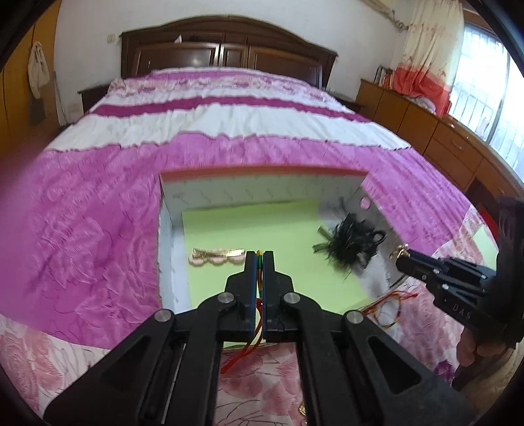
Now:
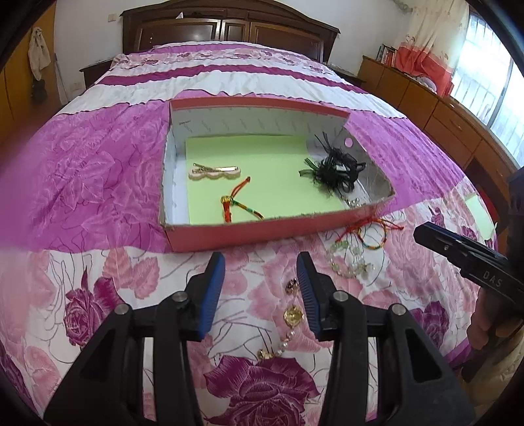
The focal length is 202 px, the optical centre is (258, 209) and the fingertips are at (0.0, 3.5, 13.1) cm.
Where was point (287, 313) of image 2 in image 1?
[302, 407]
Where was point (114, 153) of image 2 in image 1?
[102, 221]
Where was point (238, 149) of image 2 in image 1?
[243, 221]
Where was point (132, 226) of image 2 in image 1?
[132, 326]
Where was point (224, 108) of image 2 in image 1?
[226, 179]
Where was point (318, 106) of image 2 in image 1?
[334, 169]
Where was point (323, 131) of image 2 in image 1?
[339, 195]
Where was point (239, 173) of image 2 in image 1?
[246, 257]
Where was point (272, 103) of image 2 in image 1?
[283, 169]
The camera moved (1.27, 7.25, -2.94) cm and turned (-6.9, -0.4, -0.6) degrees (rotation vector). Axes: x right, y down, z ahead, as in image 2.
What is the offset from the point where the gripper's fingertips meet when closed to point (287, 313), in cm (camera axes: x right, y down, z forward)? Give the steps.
In image 1: (302, 407)
Lens distortion: too large to triangulate
Depth: about 16.3 cm
Right of the camera: about 2.6 cm
Down from the camera: about 9.3 cm
From the fingertips = (right, down, depth) - fingertips = (2.6, 9.3, 16.3) - (0.0, 3.5, 13.1) = (2.6, 5.8, 3.2) cm
Would the fingertips close on that exact spot? no
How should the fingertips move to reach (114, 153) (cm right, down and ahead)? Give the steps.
In image 1: (102, 221)
Lens distortion: too large to triangulate
Depth: about 23.7 cm
Right of the camera: about -21.6 cm
Down from the camera: about -8.5 cm
From the fingertips = (right, down, depth) - fingertips = (-21.6, -8.5, 23.7) - (0.0, 3.5, 13.1) = (-21.6, -12.0, 10.6) cm
Would the fingertips close on that exact spot? no
